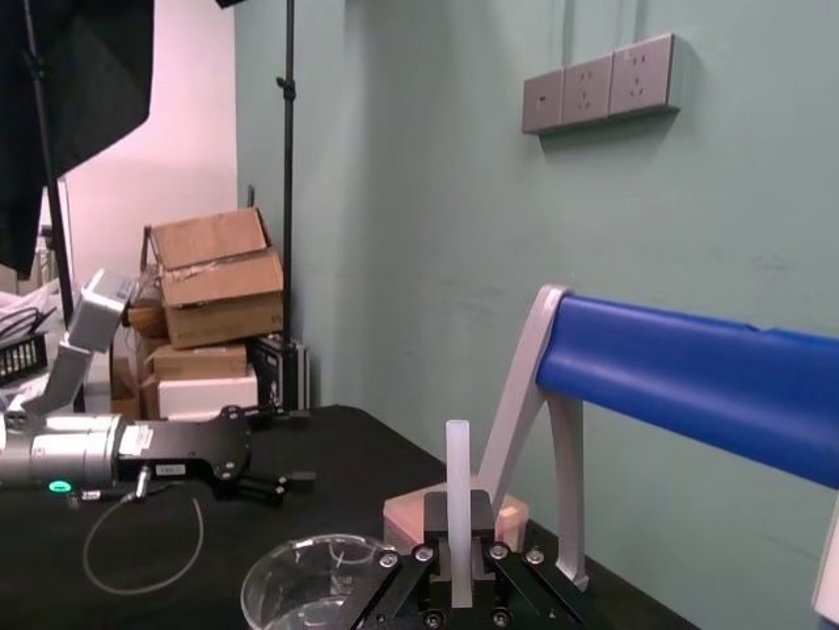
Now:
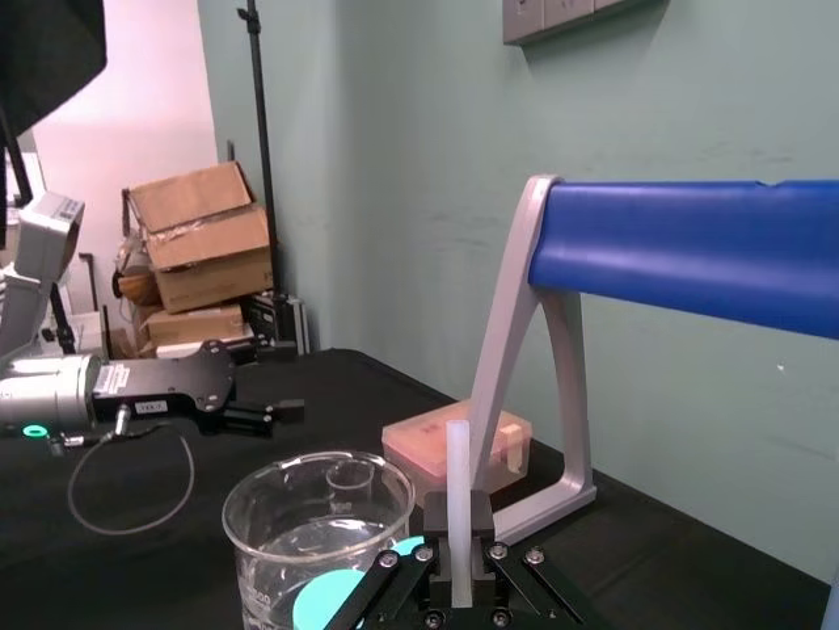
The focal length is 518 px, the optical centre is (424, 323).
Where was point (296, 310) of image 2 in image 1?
[301, 356]
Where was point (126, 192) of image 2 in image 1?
[148, 229]
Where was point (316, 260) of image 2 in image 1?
[325, 309]
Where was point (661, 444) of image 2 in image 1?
[654, 528]
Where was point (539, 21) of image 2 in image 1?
[557, 117]
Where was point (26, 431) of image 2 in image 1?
[52, 486]
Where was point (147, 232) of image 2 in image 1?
[163, 269]
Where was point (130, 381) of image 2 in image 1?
[153, 443]
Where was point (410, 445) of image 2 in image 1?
[409, 520]
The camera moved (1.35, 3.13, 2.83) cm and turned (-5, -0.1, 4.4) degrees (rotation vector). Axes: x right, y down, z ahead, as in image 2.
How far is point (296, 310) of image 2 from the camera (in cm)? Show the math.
Match in image 1: (301, 356)
Lens distortion: small
With the camera's turn undone = (301, 356) rotated by (5, 0.1, -4.4) degrees = (303, 320)
Shift in y = 320 - 310 = 10 px
Pixels from centre = 320 - 323 = -3 px
Depth = (focal length * move down - pixels from centre * move ahead) / shift = (518 * 3.13 - (-3) * 2.83) / 10 = (1621.34 - (-8.49)) / 10 = 1629.83 / 10 = 163.0 cm
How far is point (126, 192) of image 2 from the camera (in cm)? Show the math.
Match in image 1: (148, 229)
Lens distortion: small
With the camera's turn undone = (148, 229) rotated by (5, 0.1, -4.4) degrees = (136, 204)
Shift in y = 204 - 192 = 12 px
Pixels from centre = 204 - 323 = -119 px
Depth = (focal length * move down - pixels from centre * move ahead) / shift = (518 * 3.13 - (-119) * 2.83) / 12 = (1621.34 - (-336.77)) / 12 = 1958.11 / 12 = 163.2 cm
